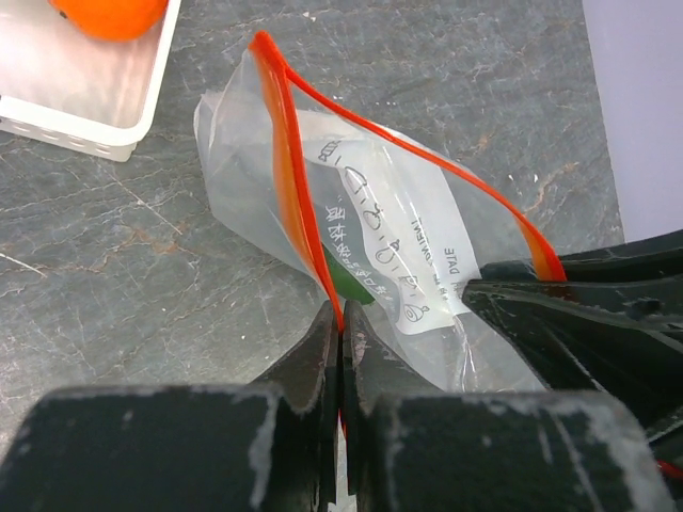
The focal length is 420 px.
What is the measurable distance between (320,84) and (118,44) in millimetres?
163

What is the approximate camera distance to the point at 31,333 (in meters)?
0.261

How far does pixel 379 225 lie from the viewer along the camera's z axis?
0.572 feet

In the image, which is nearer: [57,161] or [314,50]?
[57,161]

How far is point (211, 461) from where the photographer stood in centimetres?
3.0

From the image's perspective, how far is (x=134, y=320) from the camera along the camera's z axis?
290mm

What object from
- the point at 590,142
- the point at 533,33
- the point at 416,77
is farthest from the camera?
the point at 590,142

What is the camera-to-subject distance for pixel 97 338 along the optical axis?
278mm

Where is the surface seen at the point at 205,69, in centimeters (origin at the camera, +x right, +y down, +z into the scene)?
(-11.4, -14.8, 32.9)

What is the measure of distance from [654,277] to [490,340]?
33.7 cm

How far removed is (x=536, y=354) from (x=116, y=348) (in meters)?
0.263

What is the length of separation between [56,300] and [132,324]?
0.049 m

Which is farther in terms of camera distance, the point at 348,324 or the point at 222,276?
the point at 222,276

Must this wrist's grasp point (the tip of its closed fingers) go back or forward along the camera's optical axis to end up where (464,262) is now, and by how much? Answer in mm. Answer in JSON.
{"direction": "forward", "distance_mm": 28}

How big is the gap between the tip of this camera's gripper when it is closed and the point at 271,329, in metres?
0.203

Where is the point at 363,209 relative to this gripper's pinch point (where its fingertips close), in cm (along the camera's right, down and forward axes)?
(0.9, -3.8, 2.4)

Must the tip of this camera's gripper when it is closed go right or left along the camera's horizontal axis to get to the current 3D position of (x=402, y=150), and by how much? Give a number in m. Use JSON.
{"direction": "right", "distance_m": 0.024}

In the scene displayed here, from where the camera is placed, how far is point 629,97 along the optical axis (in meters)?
0.610

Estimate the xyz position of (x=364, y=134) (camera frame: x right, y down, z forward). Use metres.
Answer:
(0.006, -0.048, 0.166)

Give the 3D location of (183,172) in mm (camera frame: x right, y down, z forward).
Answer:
(-125, -63, 315)

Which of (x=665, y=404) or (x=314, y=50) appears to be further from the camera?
(x=314, y=50)

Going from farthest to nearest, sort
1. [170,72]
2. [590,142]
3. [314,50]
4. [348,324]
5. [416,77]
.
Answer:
[590,142] → [416,77] → [314,50] → [170,72] → [348,324]

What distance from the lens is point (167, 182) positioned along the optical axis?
309mm

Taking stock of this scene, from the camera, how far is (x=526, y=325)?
159mm

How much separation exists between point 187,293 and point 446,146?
0.305 m

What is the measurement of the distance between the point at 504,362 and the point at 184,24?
1.478 ft

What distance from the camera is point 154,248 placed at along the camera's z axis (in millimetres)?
300
